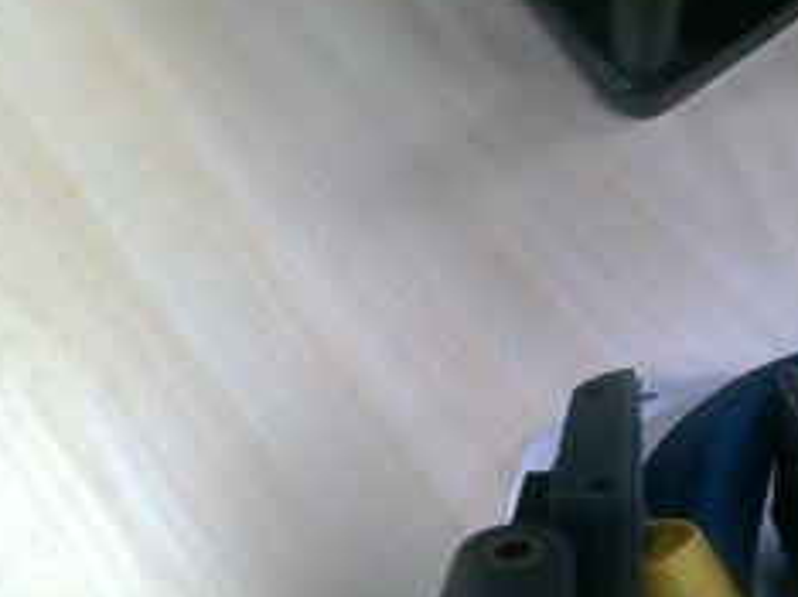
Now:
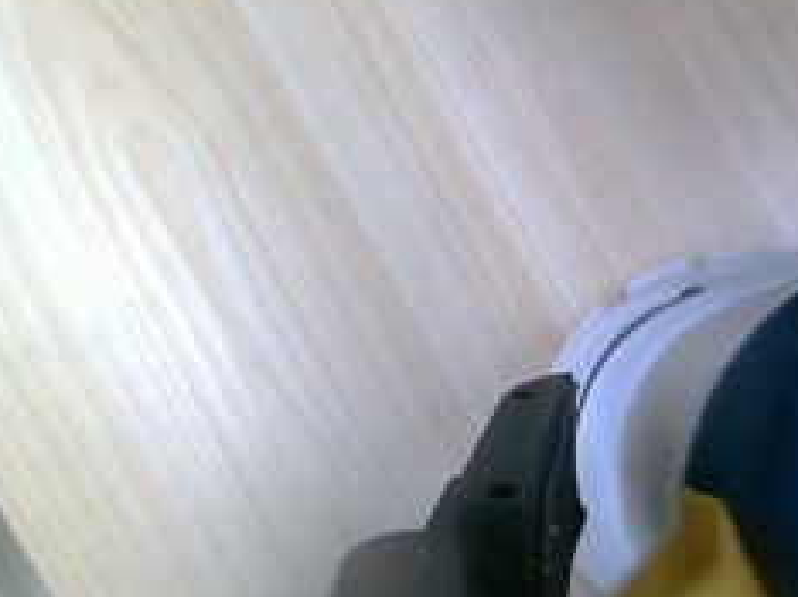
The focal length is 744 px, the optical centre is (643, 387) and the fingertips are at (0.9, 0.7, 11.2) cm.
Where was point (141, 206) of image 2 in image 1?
[43, 442]
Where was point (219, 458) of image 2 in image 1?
out of view
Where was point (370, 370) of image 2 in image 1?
[265, 556]
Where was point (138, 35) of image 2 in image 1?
[37, 297]
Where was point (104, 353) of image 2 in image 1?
[8, 585]
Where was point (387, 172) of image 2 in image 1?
[269, 375]
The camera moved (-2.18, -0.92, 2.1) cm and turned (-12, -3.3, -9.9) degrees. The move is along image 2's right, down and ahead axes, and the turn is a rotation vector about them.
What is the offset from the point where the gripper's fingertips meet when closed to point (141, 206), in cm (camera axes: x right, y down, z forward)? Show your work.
Same point in image 1: (43, 442)
Lens distortion: small
Corrected for the turn = (43, 442) rotated by (12, 3.3, 9.9) degrees = (112, 189)
Shift in x = 112 - 141 = -29 px
Pixels from centre = 112 - 643 = -531 px
Depth = (focal length * move right - pixels from centre * move ahead) / shift = (744 * (-2.18) - (-531) * 2.1) / (-29) = (-1621.92 - (-1115.1)) / (-29) = -506.82 / (-29) = 17.5 cm
Right of the camera = (x - centre x) * depth / focal length = (141 - 643) * 17.5 / 744 = -11.8 cm
Down from the camera = (y - centre y) * depth / focal length = (206 - 387) * 17.5 / 744 = -4.3 cm
From the fingertips = (right, down, depth) - fingertips = (-11.8, -4.3, 17.5) - (0.9, 0.7, 11.2) = (-12.7, -5.0, 6.3) cm
Between the fingers? no
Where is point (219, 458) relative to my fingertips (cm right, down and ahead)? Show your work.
Same point in image 1: out of view, so can't triangulate
Depth by eye: about 17.2 cm
Right of the camera = (x - centre x) * depth / focal length = (219 - 643) * 17.2 / 744 = -9.8 cm
Down from the camera = (y - centre y) * depth / focal length = (458 - 387) * 17.2 / 744 = 1.6 cm
From the fingertips = (right, down, depth) - fingertips = (-9.8, 1.6, 17.2) - (0.9, 0.7, 11.2) = (-10.7, 0.9, 6.0) cm
Between the fingers? no
